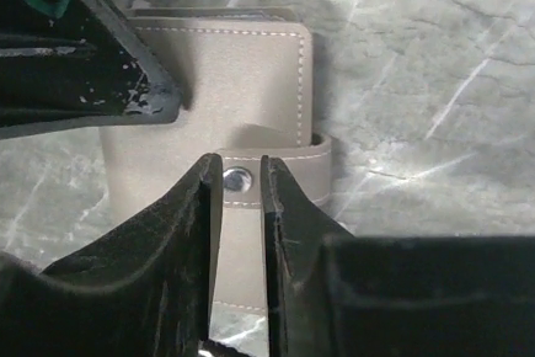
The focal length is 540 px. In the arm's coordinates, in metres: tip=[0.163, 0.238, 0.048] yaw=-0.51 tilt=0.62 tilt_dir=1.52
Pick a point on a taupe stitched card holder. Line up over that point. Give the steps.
Taupe stitched card holder: at (235, 53)
Going straight down, the gripper lands at: (268, 135)
Offset right in the image ≈ -0.010 m
Offset up in the image ≈ 0.026 m
Image right, in the arm's axes = (cos(yaw), sin(yaw)) = (cos(-0.51), sin(-0.51)) = (0.873, -0.488)
Image up, in the arm's axes = (-sin(yaw), cos(yaw)) = (0.488, 0.873)
Move = offset right × image right + offset up × image up = -0.010 × (0.873, -0.488) + 0.026 × (0.488, 0.873) = (0.004, 0.028) m
New position = tip + move = (0.163, 0.238) + (0.004, 0.028) = (0.167, 0.266) m
Length of the move = √(0.004² + 0.028²) = 0.028 m
Lined up before moving (within 0.02 m)? 0.028 ≥ 0.02, so no
